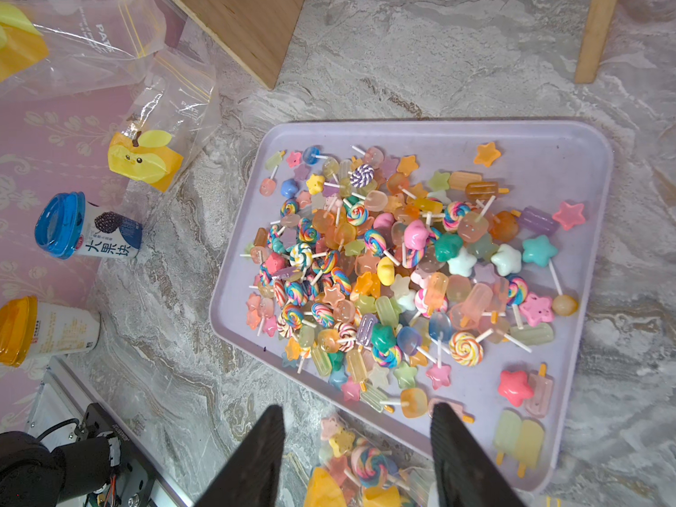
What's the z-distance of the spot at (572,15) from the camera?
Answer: Approx. 25.6 centimeters.
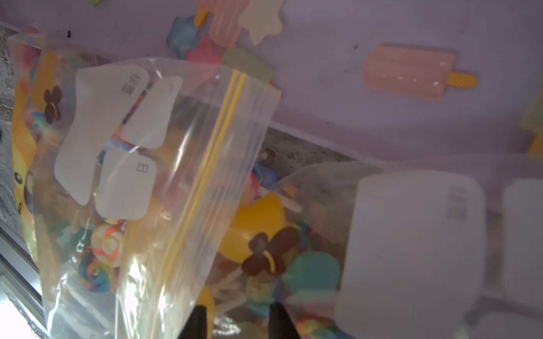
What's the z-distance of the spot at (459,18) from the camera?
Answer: Approx. 10.2 centimeters.
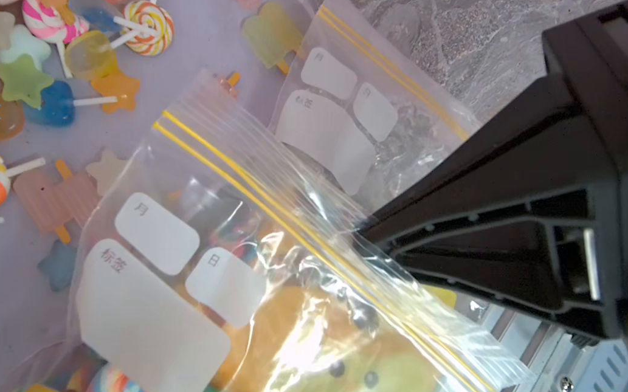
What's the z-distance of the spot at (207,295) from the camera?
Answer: Approx. 14.5 centimeters.
